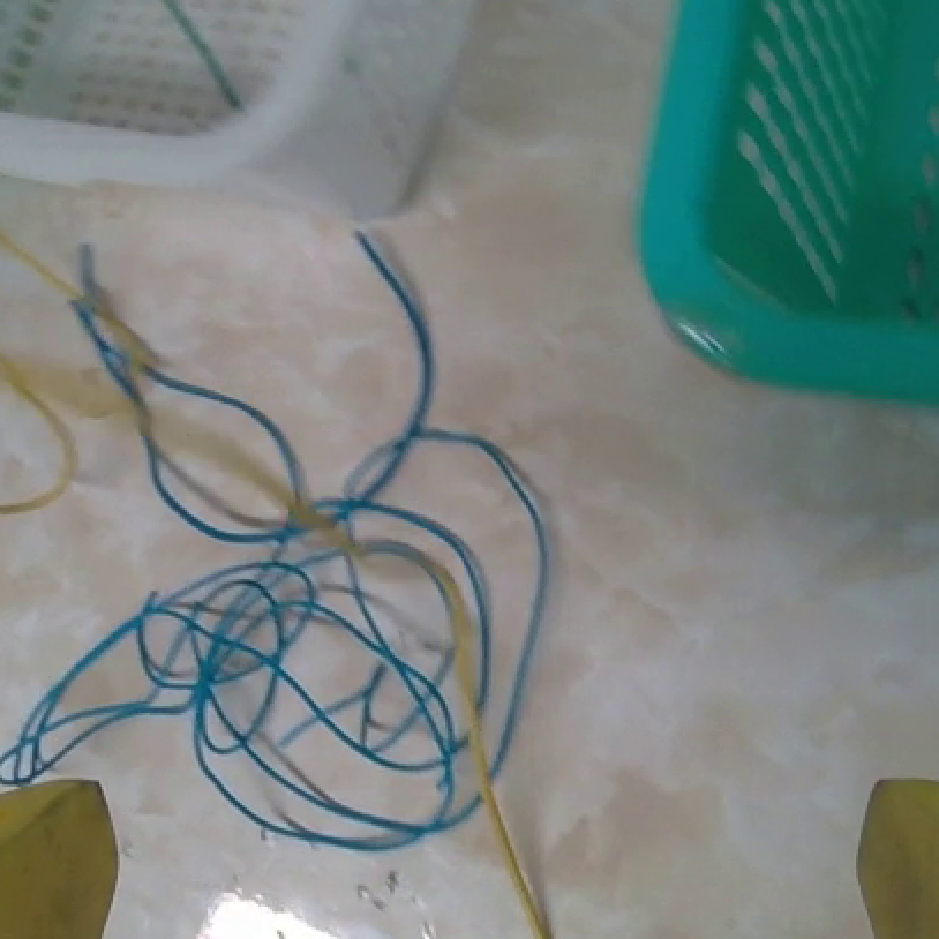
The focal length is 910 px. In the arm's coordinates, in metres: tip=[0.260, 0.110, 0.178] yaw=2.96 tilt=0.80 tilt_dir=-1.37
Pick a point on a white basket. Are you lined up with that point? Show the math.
White basket: at (17, 47)
Going straight down, the gripper lands at: (709, 771)
Error right in the image ≈ -0.257 m
Error up in the image ≈ 0.289 m
Image right, in the arm's axes = (cos(yaw), sin(yaw)) = (cos(2.96), sin(2.96)) = (-0.984, 0.181)
Image up, in the arm's axes = (-sin(yaw), cos(yaw)) = (-0.181, -0.984)
Move = error right × image right + error up × image up = -0.257 × (-0.984, 0.181) + 0.289 × (-0.181, -0.984) = (0.201, -0.331) m
Target = tip + move = (0.260, 0.110) + (0.201, -0.331) = (0.461, -0.221) m
Distance to move = √(0.201² + (-0.331)²) = 0.387 m
Lined up (within 0.02 m)? 0.387 ≥ 0.02, so no
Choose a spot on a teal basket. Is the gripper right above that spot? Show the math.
Teal basket: at (935, 178)
Going straight down, the gripper lands at: (709, 771)
Error right in the image ≈ 0.075 m
Error up in the image ≈ 0.157 m
Image right, in the arm's axes = (cos(yaw), sin(yaw)) = (cos(2.96), sin(2.96)) = (-0.984, 0.181)
Image up, in the arm's axes = (-sin(yaw), cos(yaw)) = (-0.181, -0.984)
Move = error right × image right + error up × image up = 0.075 × (-0.984, 0.181) + 0.157 × (-0.181, -0.984) = (-0.102, -0.141) m
Target = tip + move = (0.260, 0.110) + (-0.102, -0.141) = (0.158, -0.031) m
Distance to move = √((-0.102)² + (-0.141)²) = 0.174 m
Lined up (within 0.02 m)? 0.174 ≥ 0.02, so no
